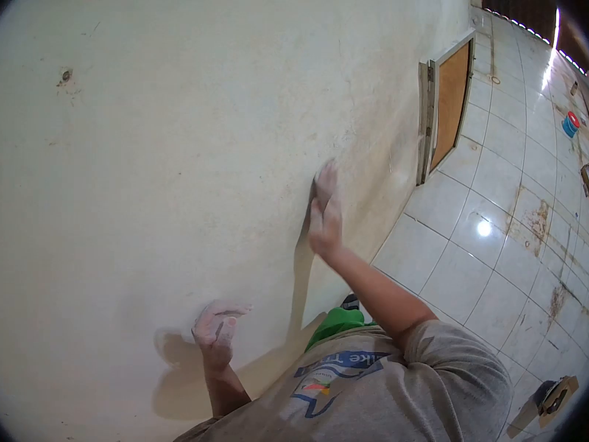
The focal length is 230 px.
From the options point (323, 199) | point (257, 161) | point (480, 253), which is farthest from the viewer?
point (480, 253)

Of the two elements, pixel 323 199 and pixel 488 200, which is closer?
pixel 323 199

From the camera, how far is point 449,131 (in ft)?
3.067

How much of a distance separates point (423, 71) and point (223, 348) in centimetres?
90.2

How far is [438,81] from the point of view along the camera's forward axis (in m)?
0.560

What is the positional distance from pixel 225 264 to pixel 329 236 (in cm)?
19.2

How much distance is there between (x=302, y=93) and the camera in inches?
10.53

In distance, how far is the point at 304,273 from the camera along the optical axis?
58.3 centimetres

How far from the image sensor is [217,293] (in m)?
0.347

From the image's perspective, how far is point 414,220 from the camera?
1.244 m

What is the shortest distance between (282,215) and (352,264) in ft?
0.543

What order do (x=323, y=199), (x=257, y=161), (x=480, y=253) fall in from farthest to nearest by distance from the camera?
(x=480, y=253), (x=323, y=199), (x=257, y=161)

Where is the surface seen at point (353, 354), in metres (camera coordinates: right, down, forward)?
(0.113, 0.252, 0.364)

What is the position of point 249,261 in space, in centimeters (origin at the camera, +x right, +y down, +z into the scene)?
(-7.5, 6.8, 37.1)

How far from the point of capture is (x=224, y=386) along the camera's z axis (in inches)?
12.70

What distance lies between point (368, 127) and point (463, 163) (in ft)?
3.852

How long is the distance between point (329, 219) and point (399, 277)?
3.440 feet

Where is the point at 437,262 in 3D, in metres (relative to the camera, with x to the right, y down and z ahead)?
(0.847, 0.245, 1.130)

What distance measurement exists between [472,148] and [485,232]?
56.5cm

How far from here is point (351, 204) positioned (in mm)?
594

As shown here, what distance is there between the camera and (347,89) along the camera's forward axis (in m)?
0.334

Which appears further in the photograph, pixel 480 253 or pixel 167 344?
pixel 480 253

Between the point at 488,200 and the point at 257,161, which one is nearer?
the point at 257,161
